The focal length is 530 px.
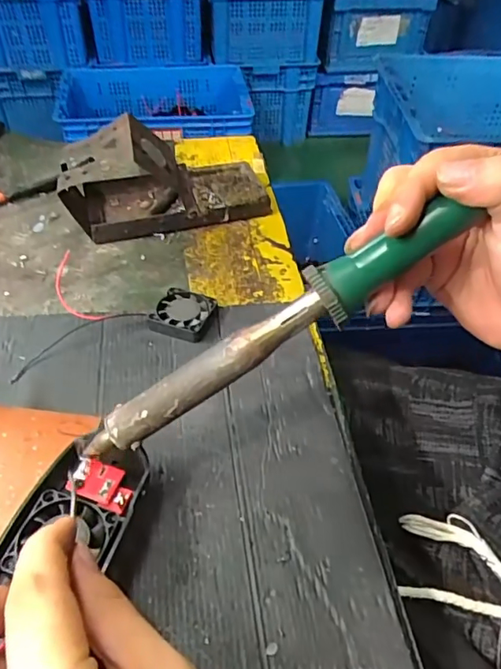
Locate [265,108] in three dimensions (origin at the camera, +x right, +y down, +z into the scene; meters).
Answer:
(0.052, -0.811, 1.903)

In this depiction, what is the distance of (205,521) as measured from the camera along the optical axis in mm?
286

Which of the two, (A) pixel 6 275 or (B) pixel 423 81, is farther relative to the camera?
(B) pixel 423 81

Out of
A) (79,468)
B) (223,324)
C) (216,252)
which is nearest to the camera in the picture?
(79,468)

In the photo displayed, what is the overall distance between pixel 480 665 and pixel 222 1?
179.9 centimetres

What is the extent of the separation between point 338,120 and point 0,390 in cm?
193.5

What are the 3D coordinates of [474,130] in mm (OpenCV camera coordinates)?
(524, -476, 1240)

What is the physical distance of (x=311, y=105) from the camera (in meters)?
1.93

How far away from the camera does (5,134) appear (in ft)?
1.77

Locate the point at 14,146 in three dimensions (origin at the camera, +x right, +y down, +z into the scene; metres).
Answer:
(-0.241, -0.192, 0.542)

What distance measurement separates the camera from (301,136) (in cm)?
205.2

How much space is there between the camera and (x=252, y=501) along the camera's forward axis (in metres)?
0.29

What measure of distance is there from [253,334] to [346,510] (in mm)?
115

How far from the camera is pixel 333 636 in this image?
247 mm

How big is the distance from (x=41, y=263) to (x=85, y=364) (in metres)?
0.13

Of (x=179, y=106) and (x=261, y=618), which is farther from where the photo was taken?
(x=179, y=106)

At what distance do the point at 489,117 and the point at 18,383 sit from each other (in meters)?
1.25

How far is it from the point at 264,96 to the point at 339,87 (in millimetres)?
275

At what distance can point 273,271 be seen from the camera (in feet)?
1.43

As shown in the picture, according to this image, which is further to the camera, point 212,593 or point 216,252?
point 216,252

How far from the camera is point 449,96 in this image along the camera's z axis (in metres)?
1.16

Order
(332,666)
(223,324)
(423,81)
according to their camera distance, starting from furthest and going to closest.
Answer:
(423,81), (223,324), (332,666)

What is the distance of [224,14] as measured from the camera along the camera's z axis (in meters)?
1.65
